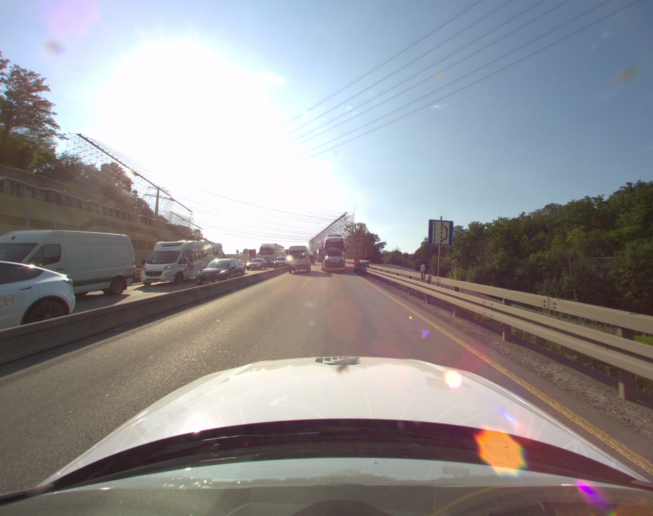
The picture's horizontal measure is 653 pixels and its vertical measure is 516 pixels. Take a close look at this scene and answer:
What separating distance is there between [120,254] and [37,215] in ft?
187

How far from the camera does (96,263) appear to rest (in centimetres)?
1101

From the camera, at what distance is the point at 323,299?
32.1 feet

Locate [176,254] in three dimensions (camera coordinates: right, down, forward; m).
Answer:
(-10.50, -0.25, 19.31)

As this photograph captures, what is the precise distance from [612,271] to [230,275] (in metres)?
63.2

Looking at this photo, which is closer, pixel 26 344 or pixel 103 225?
pixel 26 344

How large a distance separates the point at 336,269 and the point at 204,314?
18.4m

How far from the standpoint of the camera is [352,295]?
417 inches

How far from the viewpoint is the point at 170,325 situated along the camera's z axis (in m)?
6.47

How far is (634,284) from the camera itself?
4255 centimetres

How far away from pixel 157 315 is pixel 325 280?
1166 centimetres

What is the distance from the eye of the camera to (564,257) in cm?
5612

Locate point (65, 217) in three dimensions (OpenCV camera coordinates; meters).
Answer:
(-51.92, -8.04, 55.58)

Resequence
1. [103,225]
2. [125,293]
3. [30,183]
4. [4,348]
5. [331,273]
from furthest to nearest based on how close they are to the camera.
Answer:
1. [103,225]
2. [30,183]
3. [331,273]
4. [125,293]
5. [4,348]

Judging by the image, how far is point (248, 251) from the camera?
4949 centimetres

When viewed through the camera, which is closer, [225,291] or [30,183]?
[225,291]

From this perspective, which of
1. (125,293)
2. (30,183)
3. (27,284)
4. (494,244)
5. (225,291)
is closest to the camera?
(27,284)

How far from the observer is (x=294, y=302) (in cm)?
935

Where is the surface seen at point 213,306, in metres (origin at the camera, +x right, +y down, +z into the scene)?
(-3.71, 1.55, 9.06)

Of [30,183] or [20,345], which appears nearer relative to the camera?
[20,345]

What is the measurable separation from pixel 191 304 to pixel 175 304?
83 cm

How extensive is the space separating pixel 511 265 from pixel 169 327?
74.2 metres

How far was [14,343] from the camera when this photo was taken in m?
4.37
